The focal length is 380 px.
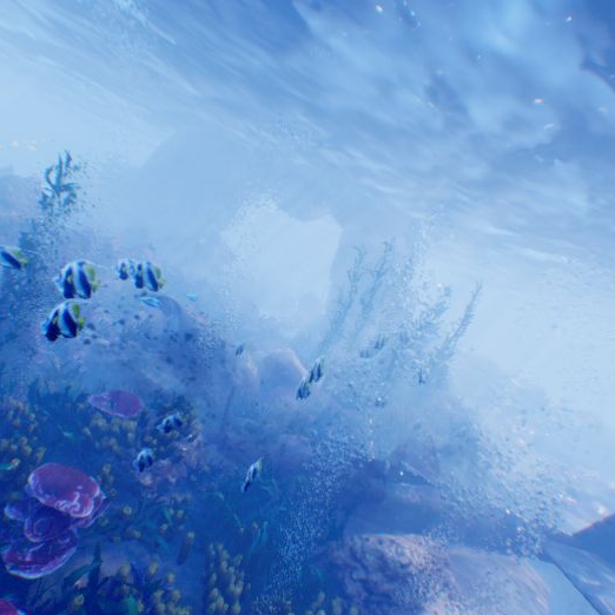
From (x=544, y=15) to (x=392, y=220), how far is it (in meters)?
23.0

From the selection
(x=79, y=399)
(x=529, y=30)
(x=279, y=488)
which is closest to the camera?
(x=79, y=399)

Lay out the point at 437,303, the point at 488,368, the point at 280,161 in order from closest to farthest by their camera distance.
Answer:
the point at 437,303
the point at 280,161
the point at 488,368

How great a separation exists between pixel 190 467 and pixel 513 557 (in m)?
8.46

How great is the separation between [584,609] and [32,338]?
21621 millimetres

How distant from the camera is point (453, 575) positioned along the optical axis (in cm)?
797

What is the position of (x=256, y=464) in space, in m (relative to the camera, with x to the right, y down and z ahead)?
(-0.76, 2.30, 5.39)

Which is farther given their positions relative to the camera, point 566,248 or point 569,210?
point 566,248

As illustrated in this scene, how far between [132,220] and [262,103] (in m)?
18.1

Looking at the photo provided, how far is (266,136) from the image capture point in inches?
1016

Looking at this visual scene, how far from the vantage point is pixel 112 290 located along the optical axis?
1800 cm

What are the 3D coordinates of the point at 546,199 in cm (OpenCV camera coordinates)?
(1098, -497, 1858)

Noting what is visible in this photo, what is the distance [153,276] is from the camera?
595 cm

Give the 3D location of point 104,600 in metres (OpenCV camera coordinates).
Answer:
(-2.68, 3.85, 4.63)

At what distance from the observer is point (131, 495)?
23.0 ft

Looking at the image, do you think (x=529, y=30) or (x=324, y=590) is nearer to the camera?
(x=324, y=590)

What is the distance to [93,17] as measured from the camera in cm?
1778

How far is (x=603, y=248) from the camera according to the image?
22.0 metres

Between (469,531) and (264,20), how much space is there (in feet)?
54.0

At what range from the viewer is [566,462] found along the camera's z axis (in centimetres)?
2671

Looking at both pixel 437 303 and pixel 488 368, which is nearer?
pixel 437 303

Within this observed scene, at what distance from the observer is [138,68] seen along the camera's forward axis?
2252 cm

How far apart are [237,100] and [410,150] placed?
10078 millimetres
